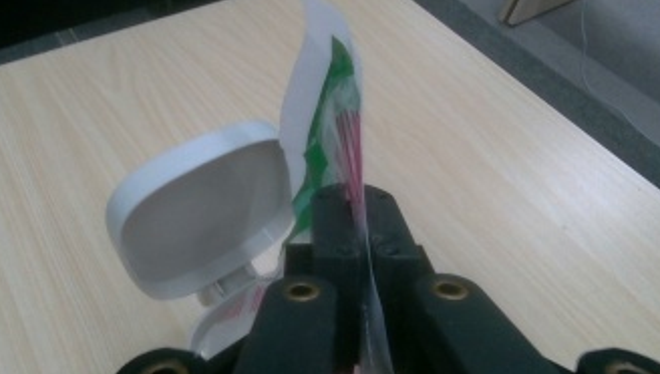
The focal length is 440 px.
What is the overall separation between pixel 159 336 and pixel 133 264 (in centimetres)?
14.8

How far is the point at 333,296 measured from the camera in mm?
69

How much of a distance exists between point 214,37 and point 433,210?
0.926 feet

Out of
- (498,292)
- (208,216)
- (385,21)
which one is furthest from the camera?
(385,21)

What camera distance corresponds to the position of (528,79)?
4.876 feet

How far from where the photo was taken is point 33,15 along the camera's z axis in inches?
23.08

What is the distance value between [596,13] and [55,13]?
1911 mm

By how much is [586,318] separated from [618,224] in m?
0.10

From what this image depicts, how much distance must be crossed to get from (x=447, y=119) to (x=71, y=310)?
347 mm

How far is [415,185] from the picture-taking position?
0.37 meters

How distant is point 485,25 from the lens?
5.372ft

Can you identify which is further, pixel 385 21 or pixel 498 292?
pixel 385 21

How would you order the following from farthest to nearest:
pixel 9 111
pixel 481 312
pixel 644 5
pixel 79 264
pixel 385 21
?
pixel 644 5
pixel 385 21
pixel 9 111
pixel 79 264
pixel 481 312

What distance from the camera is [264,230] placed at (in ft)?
0.65

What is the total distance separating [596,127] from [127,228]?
155.7 cm

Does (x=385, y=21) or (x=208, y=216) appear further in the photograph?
(x=385, y=21)

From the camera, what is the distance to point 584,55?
1.61m

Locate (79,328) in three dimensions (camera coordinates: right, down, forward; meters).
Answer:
(-0.159, 0.090, 0.268)

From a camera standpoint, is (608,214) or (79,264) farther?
(608,214)

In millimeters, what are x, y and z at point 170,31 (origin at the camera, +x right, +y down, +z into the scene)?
(-166, -162, 444)

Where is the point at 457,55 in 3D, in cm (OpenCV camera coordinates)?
(13.8, -14.3, 48.1)

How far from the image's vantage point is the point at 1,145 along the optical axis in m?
0.34

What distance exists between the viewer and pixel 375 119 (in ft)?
1.34
